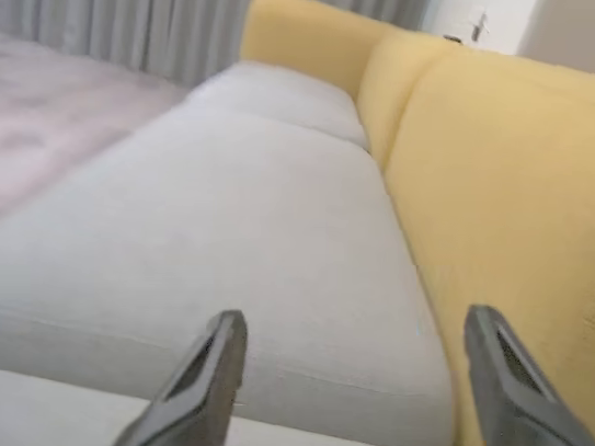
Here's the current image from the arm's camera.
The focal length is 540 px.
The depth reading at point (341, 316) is 0.6 meters.
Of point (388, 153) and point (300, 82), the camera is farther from point (300, 82).
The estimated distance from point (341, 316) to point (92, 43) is 3.4 meters.
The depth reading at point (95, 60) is 3.5 meters.
